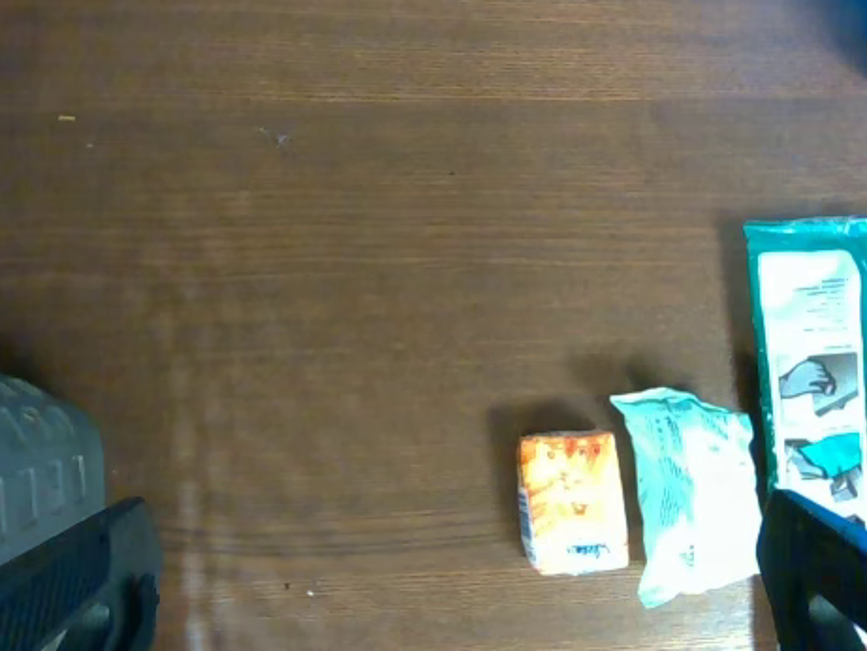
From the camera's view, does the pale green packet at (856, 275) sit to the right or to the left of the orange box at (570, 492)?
Right
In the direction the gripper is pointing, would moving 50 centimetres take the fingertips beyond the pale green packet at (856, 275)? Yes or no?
Yes
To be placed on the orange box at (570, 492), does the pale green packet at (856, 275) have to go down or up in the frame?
Down
